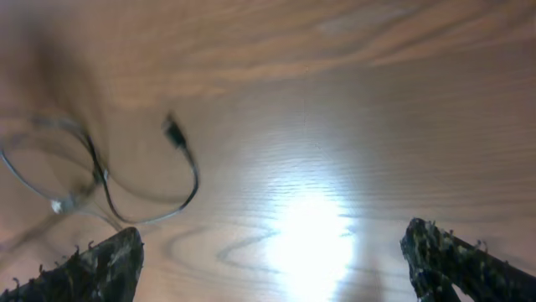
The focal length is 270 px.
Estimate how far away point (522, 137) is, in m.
0.240
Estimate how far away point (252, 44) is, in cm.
29.8
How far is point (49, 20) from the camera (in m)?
0.384
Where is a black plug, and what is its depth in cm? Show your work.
Pixel: (170, 126)
Endpoints: (165, 118), (181, 148)
Apparent span = sqrt((181 - 165)**2 + (148 - 118)**2) = 34 px
Physical span ~ 4.4 cm
Distance from the camera = focal length * physical span / apparent span = 270 * 4.4 / 34 = 34.9 cm
